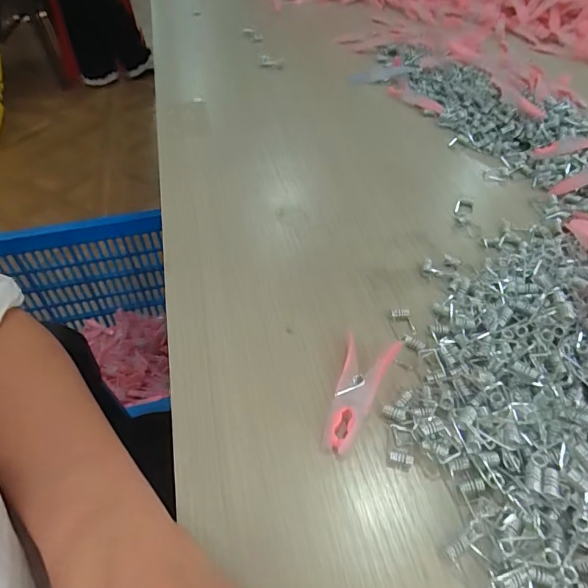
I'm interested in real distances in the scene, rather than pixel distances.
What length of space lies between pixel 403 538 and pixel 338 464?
4.7 centimetres

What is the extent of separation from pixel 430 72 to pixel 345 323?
15.62 inches

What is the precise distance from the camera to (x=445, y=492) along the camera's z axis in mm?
240

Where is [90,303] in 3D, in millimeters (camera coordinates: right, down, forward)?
(-476, 23, 1049)

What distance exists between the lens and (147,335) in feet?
3.431

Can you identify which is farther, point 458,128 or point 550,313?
point 458,128

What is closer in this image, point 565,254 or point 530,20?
point 565,254

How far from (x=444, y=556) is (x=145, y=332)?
93.3 centimetres

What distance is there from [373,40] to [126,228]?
57.7cm

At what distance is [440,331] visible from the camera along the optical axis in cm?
30.3

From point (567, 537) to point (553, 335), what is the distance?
117 millimetres

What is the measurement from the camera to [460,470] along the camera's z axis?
0.242 metres

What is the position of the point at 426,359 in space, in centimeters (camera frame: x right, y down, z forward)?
(8.5, 4.2, 28.8)

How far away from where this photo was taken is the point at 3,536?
198 mm

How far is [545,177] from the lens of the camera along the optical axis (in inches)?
16.47

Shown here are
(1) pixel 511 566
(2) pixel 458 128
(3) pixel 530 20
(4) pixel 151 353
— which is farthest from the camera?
(4) pixel 151 353

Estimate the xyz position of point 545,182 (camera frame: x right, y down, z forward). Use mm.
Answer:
(234, -103, 416)

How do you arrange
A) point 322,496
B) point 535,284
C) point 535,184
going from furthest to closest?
point 535,184 → point 535,284 → point 322,496

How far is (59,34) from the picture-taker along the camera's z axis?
2.260 meters

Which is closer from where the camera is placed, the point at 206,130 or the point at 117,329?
the point at 206,130

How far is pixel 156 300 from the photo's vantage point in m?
1.109

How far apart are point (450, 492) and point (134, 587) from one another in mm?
160

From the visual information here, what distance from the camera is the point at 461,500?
0.777 ft
